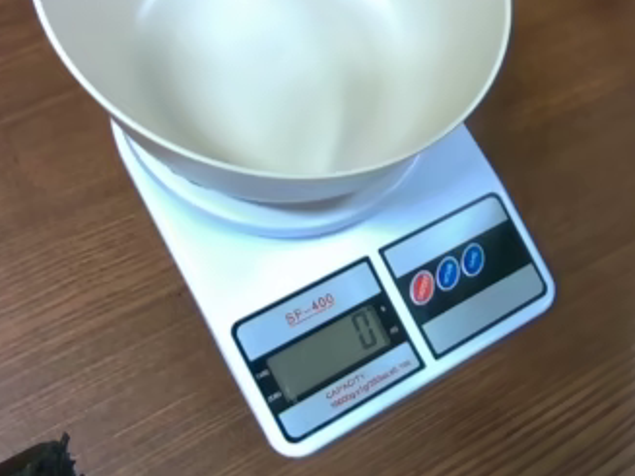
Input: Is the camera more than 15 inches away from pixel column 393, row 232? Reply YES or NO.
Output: NO
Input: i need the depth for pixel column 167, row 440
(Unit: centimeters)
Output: About 26.8 centimeters from the camera.
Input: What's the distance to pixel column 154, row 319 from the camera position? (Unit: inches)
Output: The camera is 11.1 inches from pixel column 154, row 319.
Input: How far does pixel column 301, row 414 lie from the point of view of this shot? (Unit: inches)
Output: Maybe 10.2 inches.
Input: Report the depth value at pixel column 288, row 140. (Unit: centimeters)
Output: I'd estimate 27.8 centimeters.
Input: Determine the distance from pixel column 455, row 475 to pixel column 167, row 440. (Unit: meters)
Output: The distance is about 0.126 meters.
